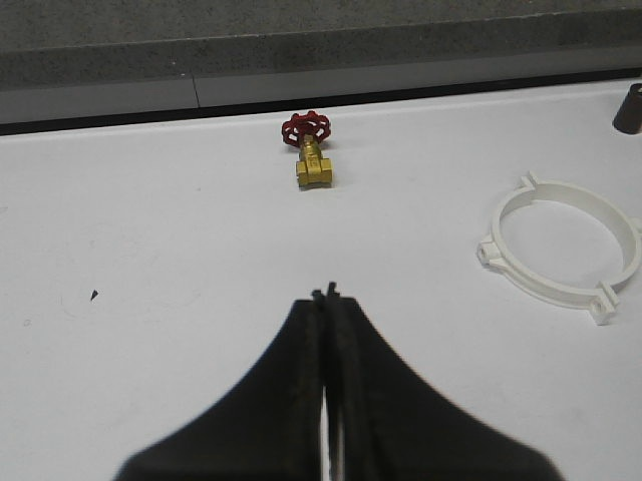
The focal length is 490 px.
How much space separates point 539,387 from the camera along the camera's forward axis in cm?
35.0

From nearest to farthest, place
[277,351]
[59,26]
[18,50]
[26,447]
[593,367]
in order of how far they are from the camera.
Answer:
[277,351] → [26,447] → [593,367] → [18,50] → [59,26]

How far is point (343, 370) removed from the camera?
88mm

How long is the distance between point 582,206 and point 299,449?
47.7 centimetres

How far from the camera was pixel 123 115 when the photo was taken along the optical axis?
0.562m

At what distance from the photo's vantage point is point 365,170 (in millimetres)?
505

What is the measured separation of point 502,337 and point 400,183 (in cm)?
18.0

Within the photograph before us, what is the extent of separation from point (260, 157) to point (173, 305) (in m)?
0.190

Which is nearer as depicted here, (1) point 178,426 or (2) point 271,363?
(2) point 271,363

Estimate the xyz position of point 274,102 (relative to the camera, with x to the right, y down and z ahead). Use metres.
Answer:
(-0.056, -0.135, 0.576)

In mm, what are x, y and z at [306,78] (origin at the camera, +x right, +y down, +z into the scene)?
(-17, -157, 555)

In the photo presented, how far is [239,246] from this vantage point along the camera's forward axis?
1.446 ft

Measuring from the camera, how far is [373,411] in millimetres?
71

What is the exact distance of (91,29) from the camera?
0.508 meters

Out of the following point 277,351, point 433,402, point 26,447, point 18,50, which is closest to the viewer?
point 433,402

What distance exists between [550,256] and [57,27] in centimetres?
53.0

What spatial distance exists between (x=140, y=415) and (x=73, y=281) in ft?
0.459

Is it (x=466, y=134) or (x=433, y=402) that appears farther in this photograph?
(x=466, y=134)

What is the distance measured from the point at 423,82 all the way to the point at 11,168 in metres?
0.460

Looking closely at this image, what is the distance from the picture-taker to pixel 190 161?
0.517 meters

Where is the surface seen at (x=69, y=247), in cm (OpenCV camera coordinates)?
(-22.4, 2.6, 44.0)

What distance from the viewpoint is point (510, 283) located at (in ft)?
1.349
